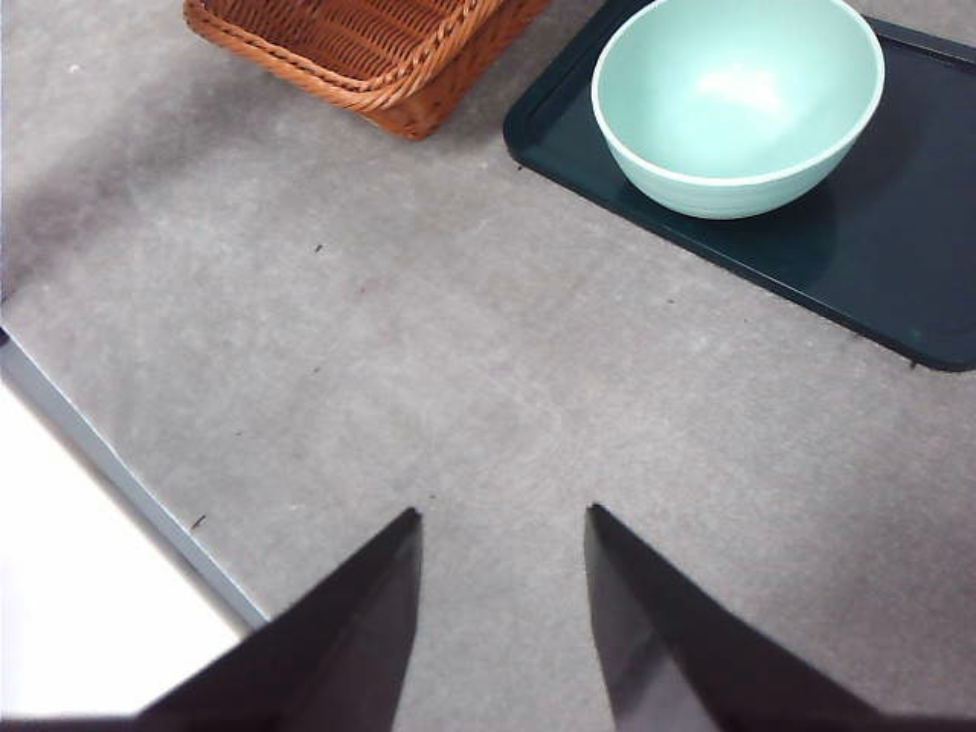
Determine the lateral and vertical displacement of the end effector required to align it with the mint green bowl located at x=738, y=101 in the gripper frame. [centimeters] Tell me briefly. Move the gripper 12.2 centimetres right and 7.0 centimetres up.
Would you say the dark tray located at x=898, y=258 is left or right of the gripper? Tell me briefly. Right, no doubt.
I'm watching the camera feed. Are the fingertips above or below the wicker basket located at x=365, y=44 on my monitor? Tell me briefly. The fingertips appear below the wicker basket located at x=365, y=44 in the picture.
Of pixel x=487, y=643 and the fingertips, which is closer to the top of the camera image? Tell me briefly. The fingertips are closer to the top edge than pixel x=487, y=643.
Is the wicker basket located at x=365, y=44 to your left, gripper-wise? Yes.
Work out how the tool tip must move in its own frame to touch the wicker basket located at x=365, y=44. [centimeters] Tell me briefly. Move 8.7 centimetres left, 10.3 centimetres up and 38.3 centimetres forward.
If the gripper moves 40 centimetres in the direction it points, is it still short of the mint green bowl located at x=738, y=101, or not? No.
